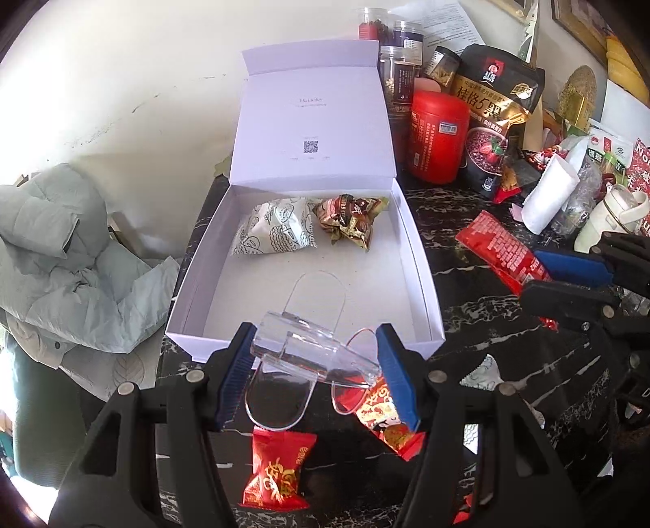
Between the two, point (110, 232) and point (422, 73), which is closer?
point (422, 73)

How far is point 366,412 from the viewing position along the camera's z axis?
166 millimetres

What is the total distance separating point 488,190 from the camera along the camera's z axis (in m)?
0.36

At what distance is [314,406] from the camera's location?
186 mm

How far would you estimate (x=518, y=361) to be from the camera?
0.18 metres

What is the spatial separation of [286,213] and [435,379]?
0.751ft

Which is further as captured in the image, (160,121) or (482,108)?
(160,121)

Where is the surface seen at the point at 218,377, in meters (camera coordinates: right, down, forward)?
(-0.033, 0.040, 0.073)

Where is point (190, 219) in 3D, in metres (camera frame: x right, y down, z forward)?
(-0.379, -0.122, 0.671)

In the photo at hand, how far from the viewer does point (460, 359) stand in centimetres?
19.9

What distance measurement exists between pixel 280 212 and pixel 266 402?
20.3cm

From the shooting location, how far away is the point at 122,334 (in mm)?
452

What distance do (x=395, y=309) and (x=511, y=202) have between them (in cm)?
32.6

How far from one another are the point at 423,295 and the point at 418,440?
0.416ft

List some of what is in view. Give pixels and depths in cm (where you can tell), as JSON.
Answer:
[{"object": "clear plastic stand", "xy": [309, 353]}, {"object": "white patterned packet", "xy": [276, 232], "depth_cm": 27.5}, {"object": "black marble table", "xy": [488, 325], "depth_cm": 21.7}, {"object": "brown-gold wrapped sweet", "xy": [349, 219], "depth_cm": 26.5}, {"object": "open lilac box", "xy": [423, 284], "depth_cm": 21.1}]

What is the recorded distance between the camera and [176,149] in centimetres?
50.5

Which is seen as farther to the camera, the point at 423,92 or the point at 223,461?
the point at 423,92

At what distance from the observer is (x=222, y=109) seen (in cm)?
45.4
